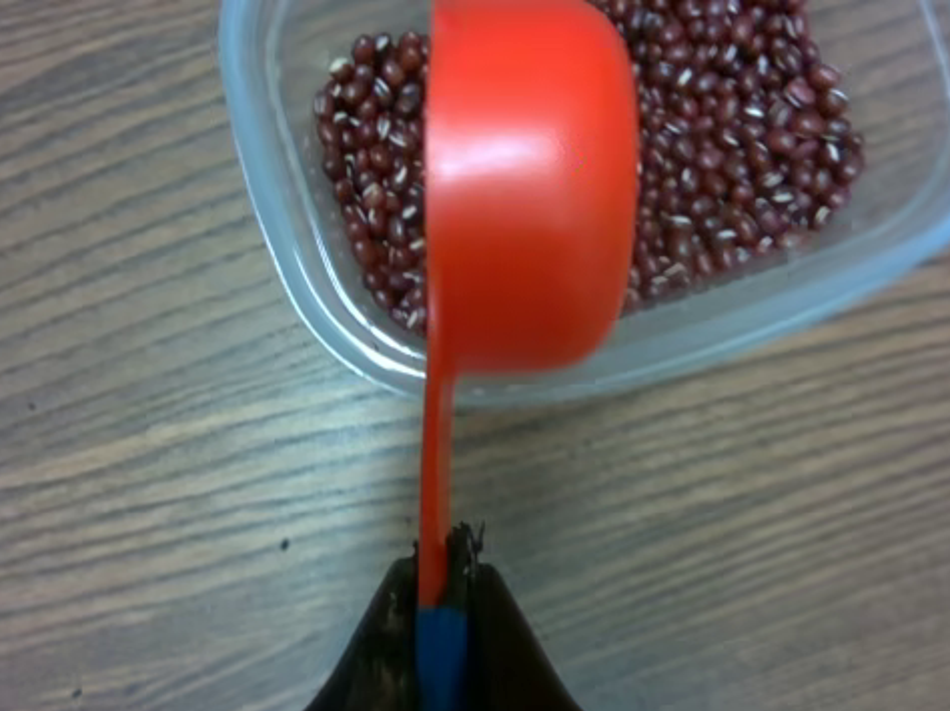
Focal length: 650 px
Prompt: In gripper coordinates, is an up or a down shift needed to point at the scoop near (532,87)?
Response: up

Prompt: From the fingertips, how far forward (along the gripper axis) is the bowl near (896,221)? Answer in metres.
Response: 0.069

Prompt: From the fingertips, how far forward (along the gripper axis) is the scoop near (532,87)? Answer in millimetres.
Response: 27

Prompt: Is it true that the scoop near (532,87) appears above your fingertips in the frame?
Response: Yes.

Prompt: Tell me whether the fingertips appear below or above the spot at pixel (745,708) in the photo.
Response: Above.

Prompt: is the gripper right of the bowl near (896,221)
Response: No.

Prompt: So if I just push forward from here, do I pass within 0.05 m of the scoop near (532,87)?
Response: No.

